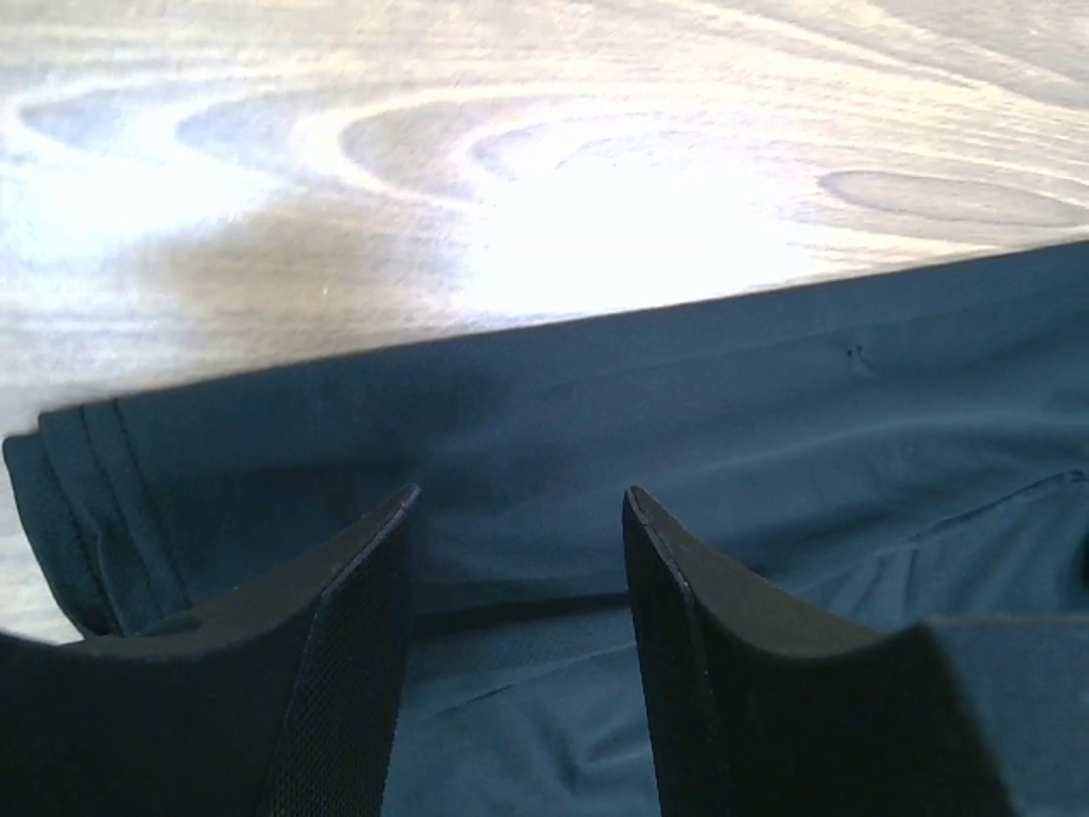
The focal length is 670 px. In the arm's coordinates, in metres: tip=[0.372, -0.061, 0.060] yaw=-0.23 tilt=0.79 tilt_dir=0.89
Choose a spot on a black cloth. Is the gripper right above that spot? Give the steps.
Black cloth: pixel (875, 438)
Where the gripper would land: (462, 456)
Error right in the picture ~ 0.161 m
Error up in the picture ~ -0.008 m (measured in the arm's xy plane; from this camera angle, the point appears above the landing spot)
Picture right, in the arm's axes = (cos(yaw), sin(yaw)) = (cos(-0.23), sin(-0.23)) = (0.974, -0.228)
Picture up, in the arm's axes = (-sin(yaw), cos(yaw)) = (0.228, 0.974)
Move = error right * picture right + error up * picture up = 0.161 * (0.974, -0.228) + (-0.008) * (0.228, 0.974) = (0.155, -0.045) m
Goal = tip + move = (0.372, -0.061) + (0.155, -0.045) = (0.527, -0.106) m
Distance to move = sqrt(0.155**2 + (-0.045)**2) = 0.161 m
Lined up (within 0.02 m)? 0.161 >= 0.02, so no
